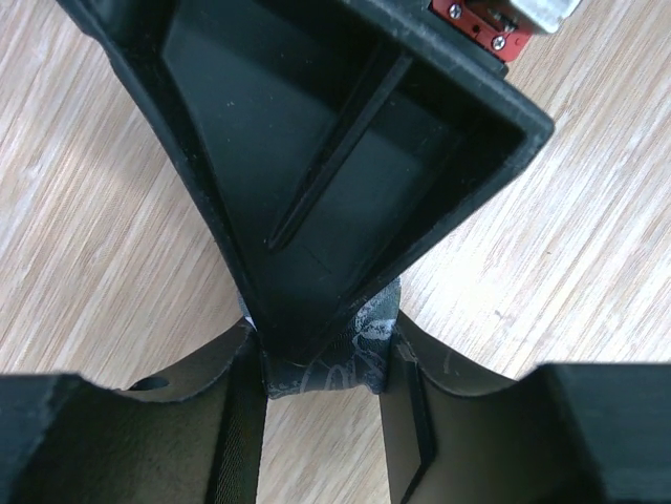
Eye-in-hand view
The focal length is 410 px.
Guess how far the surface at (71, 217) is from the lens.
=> 15 cm
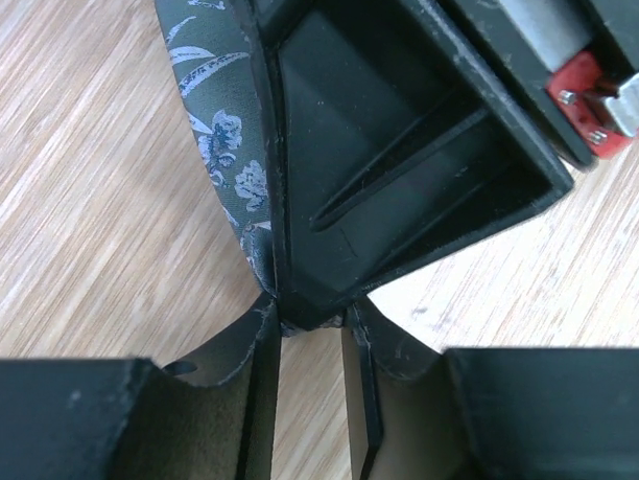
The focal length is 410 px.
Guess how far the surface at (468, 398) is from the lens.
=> 4 cm
